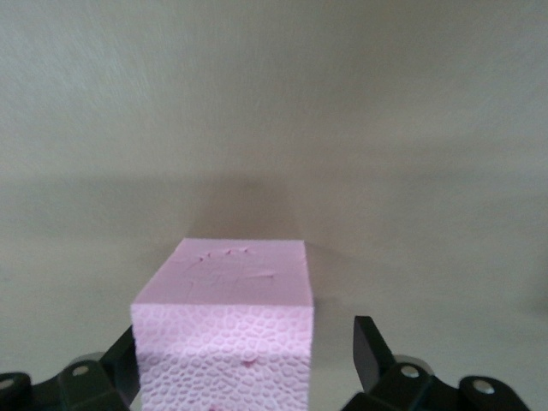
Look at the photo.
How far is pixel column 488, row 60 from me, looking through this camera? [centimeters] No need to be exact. about 14 centimeters
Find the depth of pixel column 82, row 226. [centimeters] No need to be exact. about 16 centimeters
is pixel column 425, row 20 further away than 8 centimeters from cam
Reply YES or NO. YES
